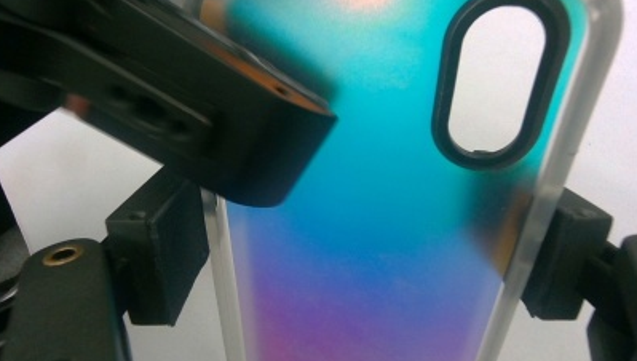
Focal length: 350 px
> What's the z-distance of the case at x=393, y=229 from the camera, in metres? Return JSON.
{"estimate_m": 0.081}
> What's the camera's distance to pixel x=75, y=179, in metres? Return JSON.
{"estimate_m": 0.302}
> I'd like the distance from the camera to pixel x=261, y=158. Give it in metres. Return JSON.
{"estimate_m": 0.063}
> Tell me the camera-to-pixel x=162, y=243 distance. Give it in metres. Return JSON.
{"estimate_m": 0.073}
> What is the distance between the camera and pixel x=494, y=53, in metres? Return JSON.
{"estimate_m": 0.279}
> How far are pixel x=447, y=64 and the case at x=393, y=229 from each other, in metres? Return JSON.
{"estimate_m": 0.038}
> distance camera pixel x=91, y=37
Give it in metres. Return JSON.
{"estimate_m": 0.052}
